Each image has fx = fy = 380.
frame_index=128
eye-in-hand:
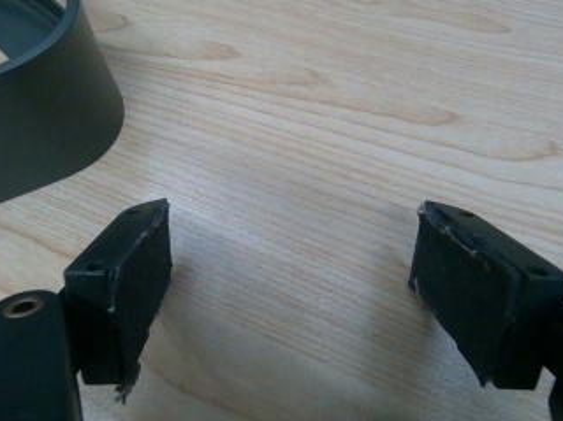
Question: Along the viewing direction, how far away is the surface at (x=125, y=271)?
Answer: around 6.2 centimeters

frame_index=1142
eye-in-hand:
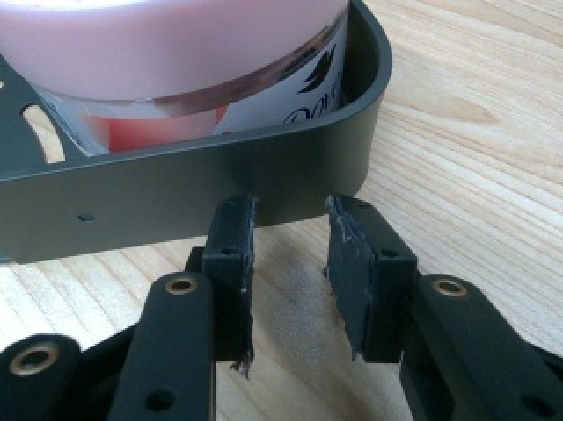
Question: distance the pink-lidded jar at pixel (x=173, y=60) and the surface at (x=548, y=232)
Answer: around 11.3 centimeters

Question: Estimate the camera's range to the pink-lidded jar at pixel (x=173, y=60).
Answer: around 6.9 centimeters

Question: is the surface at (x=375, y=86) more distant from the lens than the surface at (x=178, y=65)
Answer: yes

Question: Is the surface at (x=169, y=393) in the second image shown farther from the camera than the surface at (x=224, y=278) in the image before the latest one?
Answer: no

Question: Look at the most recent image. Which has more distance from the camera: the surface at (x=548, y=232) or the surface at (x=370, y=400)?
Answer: the surface at (x=548, y=232)

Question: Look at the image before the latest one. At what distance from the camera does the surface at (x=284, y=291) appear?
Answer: around 10.3 centimeters

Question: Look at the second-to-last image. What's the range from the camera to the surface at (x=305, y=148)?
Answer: around 12.8 centimeters

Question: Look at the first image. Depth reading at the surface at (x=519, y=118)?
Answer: around 13.9 centimeters

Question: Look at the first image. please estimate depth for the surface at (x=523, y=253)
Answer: around 6.8 centimeters

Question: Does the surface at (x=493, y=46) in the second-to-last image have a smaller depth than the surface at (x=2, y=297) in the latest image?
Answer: no

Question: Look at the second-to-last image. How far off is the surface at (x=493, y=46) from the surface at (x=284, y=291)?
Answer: around 13.2 centimeters

